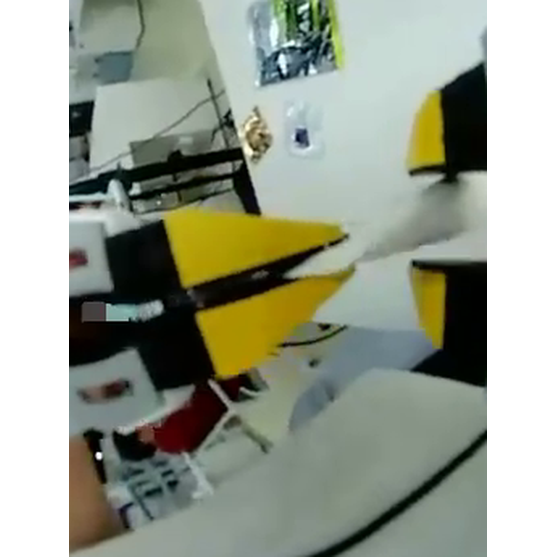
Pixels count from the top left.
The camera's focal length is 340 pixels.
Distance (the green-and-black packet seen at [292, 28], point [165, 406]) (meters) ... 0.380
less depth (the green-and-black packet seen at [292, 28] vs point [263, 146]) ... green-and-black packet seen at [292, 28]
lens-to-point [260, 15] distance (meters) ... 0.331
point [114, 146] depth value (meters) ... 1.639
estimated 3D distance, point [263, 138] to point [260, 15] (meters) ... 0.169
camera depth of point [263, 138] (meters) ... 0.425
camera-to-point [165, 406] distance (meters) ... 0.098
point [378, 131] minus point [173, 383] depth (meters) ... 0.181
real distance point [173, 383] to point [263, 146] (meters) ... 0.396
